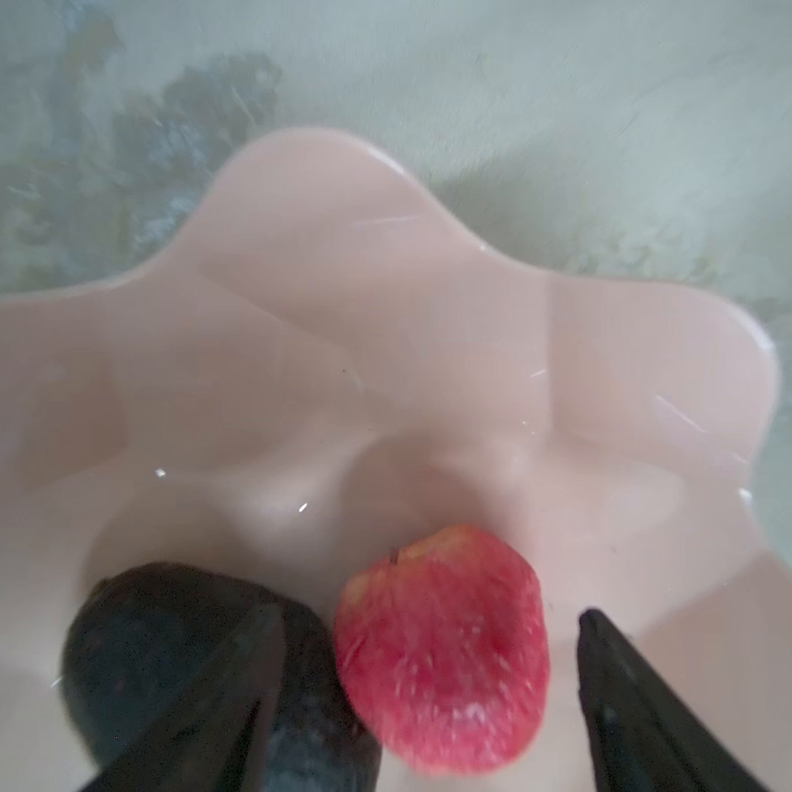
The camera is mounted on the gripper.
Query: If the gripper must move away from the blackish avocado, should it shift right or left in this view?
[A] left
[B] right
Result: B
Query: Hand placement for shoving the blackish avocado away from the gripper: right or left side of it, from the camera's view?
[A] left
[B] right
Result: B
